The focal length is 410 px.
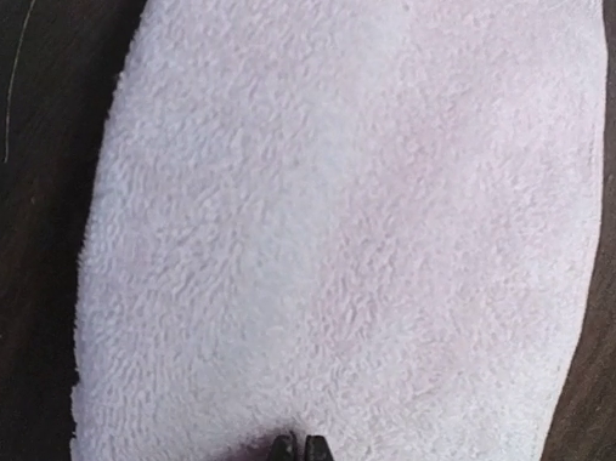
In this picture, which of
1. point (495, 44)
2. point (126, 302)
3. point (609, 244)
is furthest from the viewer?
point (609, 244)

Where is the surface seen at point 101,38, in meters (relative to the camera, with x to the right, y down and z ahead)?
(-0.057, -0.054, 0.096)

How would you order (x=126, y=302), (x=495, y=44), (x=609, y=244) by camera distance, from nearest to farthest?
(x=126, y=302) < (x=495, y=44) < (x=609, y=244)

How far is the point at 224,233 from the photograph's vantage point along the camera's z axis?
0.089m

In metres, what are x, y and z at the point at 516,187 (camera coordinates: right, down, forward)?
(0.060, -0.013, 0.107)

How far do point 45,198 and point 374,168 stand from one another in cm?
8.7

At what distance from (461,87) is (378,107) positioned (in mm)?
27

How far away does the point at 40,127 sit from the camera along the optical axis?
0.305ft

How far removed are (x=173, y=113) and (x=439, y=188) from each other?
68mm

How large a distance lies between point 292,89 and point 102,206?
0.052m

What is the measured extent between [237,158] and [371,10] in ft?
0.179

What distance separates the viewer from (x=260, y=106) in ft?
0.299

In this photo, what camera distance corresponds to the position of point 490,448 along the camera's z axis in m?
0.105

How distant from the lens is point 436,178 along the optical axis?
0.336 feet

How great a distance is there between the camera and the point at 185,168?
8.7 cm

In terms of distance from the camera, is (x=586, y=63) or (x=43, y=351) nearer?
(x=43, y=351)

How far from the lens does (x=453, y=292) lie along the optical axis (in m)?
0.103

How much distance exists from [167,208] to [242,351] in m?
0.036

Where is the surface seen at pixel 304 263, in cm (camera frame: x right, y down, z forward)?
(-0.1, 0.8, 9.4)

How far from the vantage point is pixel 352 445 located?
0.316 feet

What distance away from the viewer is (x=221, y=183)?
8.9 cm

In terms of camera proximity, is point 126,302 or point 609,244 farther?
point 609,244

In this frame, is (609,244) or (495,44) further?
(609,244)
